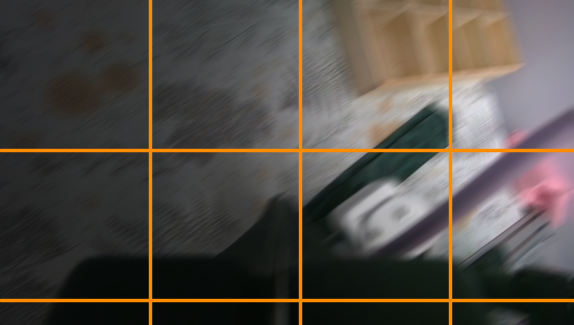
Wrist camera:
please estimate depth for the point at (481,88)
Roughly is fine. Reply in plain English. The depth is 603 millimeters.
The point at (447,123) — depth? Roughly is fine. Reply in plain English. The camera is 506 millimeters from the point at (447,123).
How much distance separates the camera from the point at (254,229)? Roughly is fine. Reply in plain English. Somewhere near 99 millimeters.
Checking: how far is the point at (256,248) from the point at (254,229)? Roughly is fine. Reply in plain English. I'd say 17 millimeters.
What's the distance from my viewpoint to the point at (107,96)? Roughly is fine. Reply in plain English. I'd estimate 262 millimeters.
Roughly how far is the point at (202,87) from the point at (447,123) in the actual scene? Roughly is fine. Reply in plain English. My estimate is 419 millimeters.
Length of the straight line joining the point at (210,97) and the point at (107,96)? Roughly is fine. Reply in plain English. About 94 millimeters.
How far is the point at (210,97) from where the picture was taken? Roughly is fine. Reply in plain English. Close to 310 millimeters.
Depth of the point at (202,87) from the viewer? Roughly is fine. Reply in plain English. It's about 307 millimeters away.
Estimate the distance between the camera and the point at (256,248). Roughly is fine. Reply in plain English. Looks like 83 millimeters.
